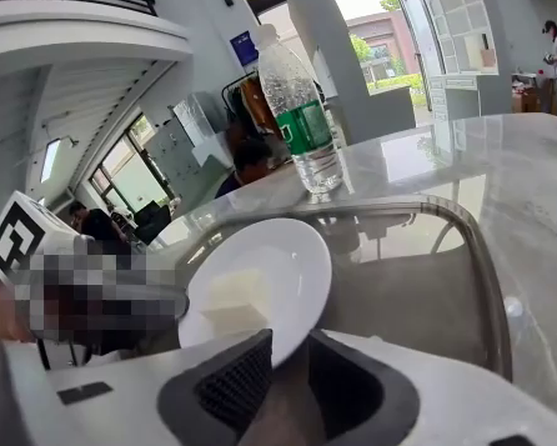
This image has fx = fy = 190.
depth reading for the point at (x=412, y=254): 12.7 cm
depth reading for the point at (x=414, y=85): 254.4 cm
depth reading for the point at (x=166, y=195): 405.9 cm
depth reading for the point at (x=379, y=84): 268.9 cm
